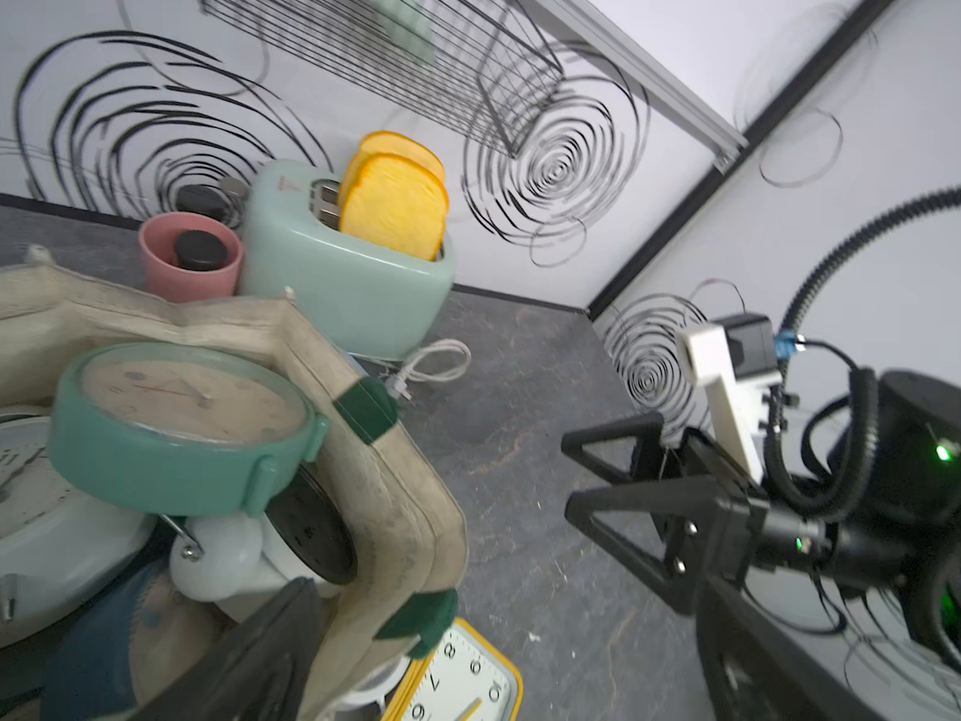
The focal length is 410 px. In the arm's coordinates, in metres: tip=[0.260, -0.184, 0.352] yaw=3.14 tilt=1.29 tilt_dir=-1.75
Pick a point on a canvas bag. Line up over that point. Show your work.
Canvas bag: pixel (404, 522)
Spot straight below the gripper: (323, 692)
Gap right in the picture ~ 0.038 m
Gap up in the picture ~ 0.103 m
Picture right, in the arm's axes = (cos(yaw), sin(yaw)) = (cos(3.14), sin(3.14)) = (-1.000, 0.002)
Picture up, in the arm's axes = (-sin(yaw), cos(yaw)) = (-0.002, -1.000)
Move = gap right * picture right + gap up * picture up = 0.038 * (-1.000, 0.002) + 0.103 * (-0.002, -1.000) = (-0.038, -0.103) m
Target = tip + move = (0.260, -0.184) + (-0.038, -0.103) = (0.222, -0.287) m
Distance to move = sqrt((-0.038)**2 + (-0.103)**2) = 0.110 m
Lined up already (within 0.02 m)? 0.110 >= 0.02, so no
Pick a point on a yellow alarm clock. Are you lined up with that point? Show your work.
Yellow alarm clock: pixel (465, 684)
Spot straight below the gripper: (323, 692)
Gap right in the picture ~ 0.151 m
Gap up in the picture ~ 0.028 m
Picture right, in the arm's axes = (cos(yaw), sin(yaw)) = (cos(3.14), sin(3.14)) = (-1.000, 0.002)
Picture up, in the arm's axes = (-sin(yaw), cos(yaw)) = (-0.002, -1.000)
Move = gap right * picture right + gap up * picture up = 0.151 * (-1.000, 0.002) + 0.028 * (-0.002, -1.000) = (-0.151, -0.028) m
Target = tip + move = (0.260, -0.184) + (-0.151, -0.028) = (0.109, -0.212) m
Distance to move = sqrt((-0.151)**2 + (-0.028)**2) = 0.154 m
Lined up (within 0.02 m)? 0.154 >= 0.02, so no
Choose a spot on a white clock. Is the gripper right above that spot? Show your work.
White clock: pixel (28, 545)
Spot straight below the gripper: (323, 692)
Gap right in the picture ~ -0.151 m
Gap up in the picture ~ 0.049 m
Picture right, in the arm's axes = (cos(yaw), sin(yaw)) = (cos(3.14), sin(3.14)) = (-1.000, 0.002)
Picture up, in the arm's axes = (-sin(yaw), cos(yaw)) = (-0.002, -1.000)
Move = gap right * picture right + gap up * picture up = -0.151 * (-1.000, 0.002) + 0.049 * (-0.002, -1.000) = (0.151, -0.049) m
Target = tip + move = (0.260, -0.184) + (0.151, -0.049) = (0.411, -0.233) m
Distance to move = sqrt(0.151**2 + (-0.049)**2) = 0.159 m
Lined up (within 0.02 m)? 0.159 >= 0.02, so no
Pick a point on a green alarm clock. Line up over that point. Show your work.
Green alarm clock: pixel (182, 431)
Spot straight below the gripper: (323, 692)
Gap right in the picture ~ -0.106 m
Gap up in the picture ~ 0.093 m
Picture right, in the arm's axes = (cos(yaw), sin(yaw)) = (cos(3.14), sin(3.14)) = (-1.000, 0.002)
Picture up, in the arm's axes = (-sin(yaw), cos(yaw)) = (-0.002, -1.000)
Move = gap right * picture right + gap up * picture up = -0.106 * (-1.000, 0.002) + 0.093 * (-0.002, -1.000) = (0.106, -0.093) m
Target = tip + move = (0.260, -0.184) + (0.106, -0.093) = (0.366, -0.277) m
Distance to move = sqrt(0.106**2 + (-0.093)**2) = 0.141 m
Lined up already (within 0.02 m)? 0.141 >= 0.02, so no
